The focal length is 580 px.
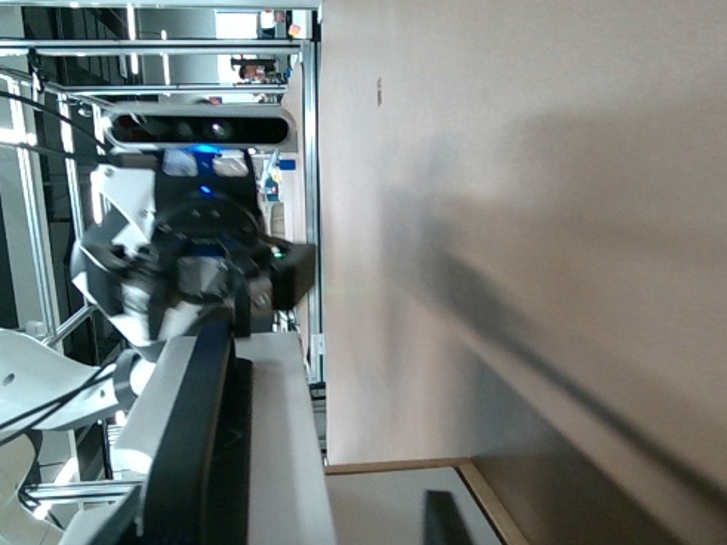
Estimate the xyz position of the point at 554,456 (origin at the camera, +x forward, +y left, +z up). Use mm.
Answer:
(280, -93, -90)

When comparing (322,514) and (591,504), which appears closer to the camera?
(322,514)

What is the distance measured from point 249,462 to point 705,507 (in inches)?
5.77

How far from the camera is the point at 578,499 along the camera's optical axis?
10.20 inches

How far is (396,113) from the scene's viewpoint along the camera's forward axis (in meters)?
0.592

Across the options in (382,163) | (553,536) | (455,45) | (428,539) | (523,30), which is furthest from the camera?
(382,163)

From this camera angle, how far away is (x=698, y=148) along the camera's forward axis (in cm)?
18.6

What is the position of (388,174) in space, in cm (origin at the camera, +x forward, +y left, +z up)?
(63.3, -2.7, 10.6)

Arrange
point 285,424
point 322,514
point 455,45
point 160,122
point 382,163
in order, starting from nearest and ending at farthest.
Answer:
point 322,514, point 285,424, point 160,122, point 455,45, point 382,163

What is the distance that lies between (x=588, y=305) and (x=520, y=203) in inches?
3.25

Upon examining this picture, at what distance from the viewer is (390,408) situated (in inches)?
26.05

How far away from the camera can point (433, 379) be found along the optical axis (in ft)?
1.589

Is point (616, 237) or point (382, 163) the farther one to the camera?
point (382, 163)

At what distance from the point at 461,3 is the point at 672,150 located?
0.244 metres

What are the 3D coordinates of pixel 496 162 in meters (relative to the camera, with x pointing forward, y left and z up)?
(0.343, -0.077, 0.064)

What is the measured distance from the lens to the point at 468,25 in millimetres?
383

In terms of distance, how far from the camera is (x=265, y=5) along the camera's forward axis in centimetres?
127.1

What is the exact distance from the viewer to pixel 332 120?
1.118m

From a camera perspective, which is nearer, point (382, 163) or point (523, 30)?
point (523, 30)

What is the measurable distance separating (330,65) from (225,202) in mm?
843

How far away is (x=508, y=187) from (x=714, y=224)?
0.153 m

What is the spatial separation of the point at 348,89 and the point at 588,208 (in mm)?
697

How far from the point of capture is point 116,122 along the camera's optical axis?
322 mm
